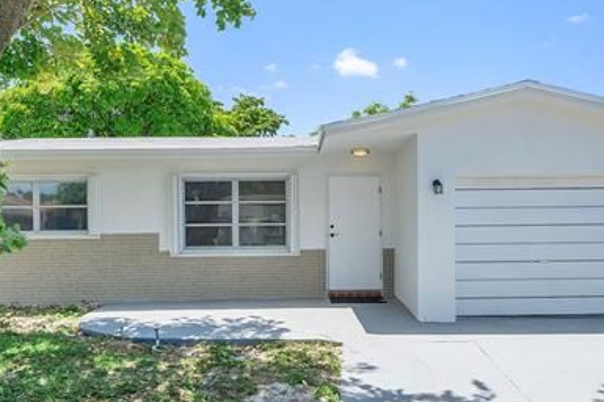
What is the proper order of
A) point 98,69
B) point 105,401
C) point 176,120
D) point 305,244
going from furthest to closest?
1. point 176,120
2. point 305,244
3. point 98,69
4. point 105,401

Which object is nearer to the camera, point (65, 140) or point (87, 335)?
point (87, 335)

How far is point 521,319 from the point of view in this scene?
7201mm

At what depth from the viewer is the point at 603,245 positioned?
7.28m

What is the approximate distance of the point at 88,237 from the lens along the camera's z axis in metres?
9.47

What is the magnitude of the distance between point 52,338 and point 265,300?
3.70m

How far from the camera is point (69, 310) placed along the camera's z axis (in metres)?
8.77

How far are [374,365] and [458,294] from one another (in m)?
2.78

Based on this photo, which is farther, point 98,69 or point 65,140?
point 65,140

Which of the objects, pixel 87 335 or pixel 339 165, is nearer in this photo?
pixel 87 335

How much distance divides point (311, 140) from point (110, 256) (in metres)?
4.33

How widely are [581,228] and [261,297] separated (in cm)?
560

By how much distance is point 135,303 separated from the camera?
911 cm

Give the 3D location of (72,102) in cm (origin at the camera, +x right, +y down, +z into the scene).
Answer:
(-989, -416, 2267)

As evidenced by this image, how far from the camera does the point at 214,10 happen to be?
251 inches

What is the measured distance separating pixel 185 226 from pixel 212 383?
517 cm

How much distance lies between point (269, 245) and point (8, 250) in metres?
6.11

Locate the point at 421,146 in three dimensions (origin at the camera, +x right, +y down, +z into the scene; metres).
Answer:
(1.76, -0.76, 7.23)

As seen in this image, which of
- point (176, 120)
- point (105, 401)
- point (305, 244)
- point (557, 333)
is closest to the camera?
point (105, 401)

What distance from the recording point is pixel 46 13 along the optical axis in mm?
6254

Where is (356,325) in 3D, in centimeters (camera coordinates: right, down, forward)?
(81, 183, 704)

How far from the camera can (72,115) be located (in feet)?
76.7

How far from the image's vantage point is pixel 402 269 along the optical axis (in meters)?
8.48
